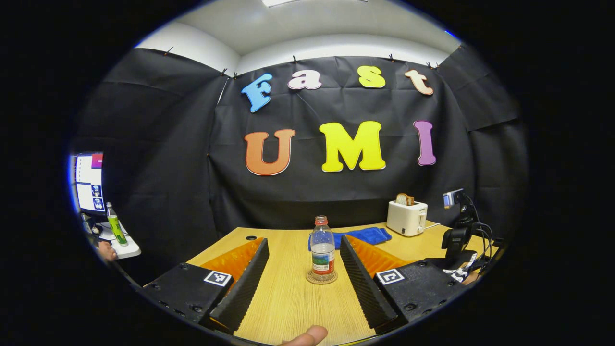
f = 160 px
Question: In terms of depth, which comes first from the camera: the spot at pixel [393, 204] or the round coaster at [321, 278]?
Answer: the round coaster at [321, 278]

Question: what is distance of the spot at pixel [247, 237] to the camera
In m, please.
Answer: about 0.588 meters

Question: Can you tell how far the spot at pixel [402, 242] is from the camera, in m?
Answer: about 0.467 meters

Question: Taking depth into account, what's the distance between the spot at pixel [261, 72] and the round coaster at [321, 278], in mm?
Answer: about 1355 millimeters

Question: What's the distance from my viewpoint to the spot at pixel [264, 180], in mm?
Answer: about 738 millimeters

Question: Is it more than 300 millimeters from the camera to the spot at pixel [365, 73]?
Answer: yes

